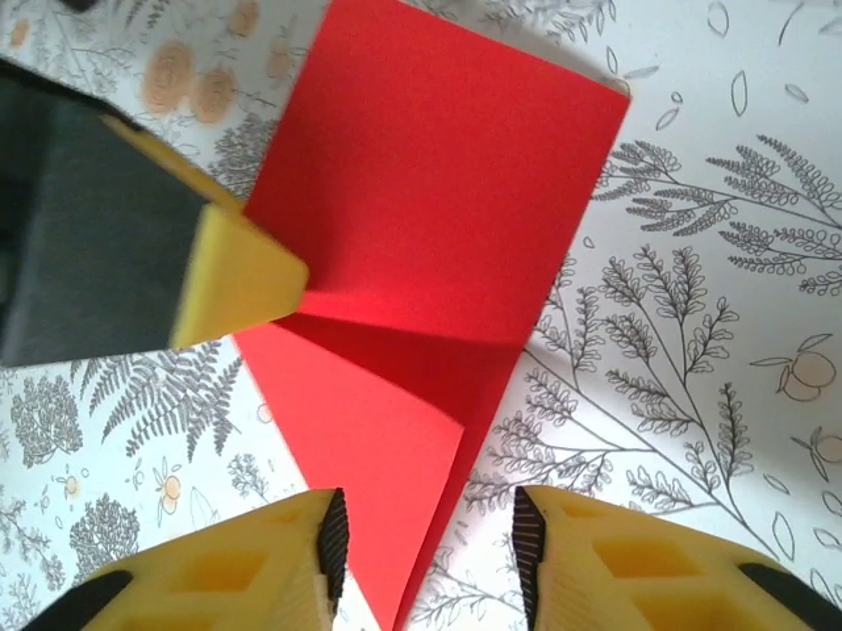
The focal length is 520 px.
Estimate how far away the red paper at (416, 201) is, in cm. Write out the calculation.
Physical size ≈ 15.1 cm
Edges: (301, 468), (486, 39)
Size in the image = √((486 - 301)² + (468 - 39)²) = 467 px
Depth = focal length × physical size / size in the image = 520 × 15.1 / 467 = 16.8 cm
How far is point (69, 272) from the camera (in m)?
0.108
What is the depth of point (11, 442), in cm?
30.5
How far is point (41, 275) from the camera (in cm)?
10.6
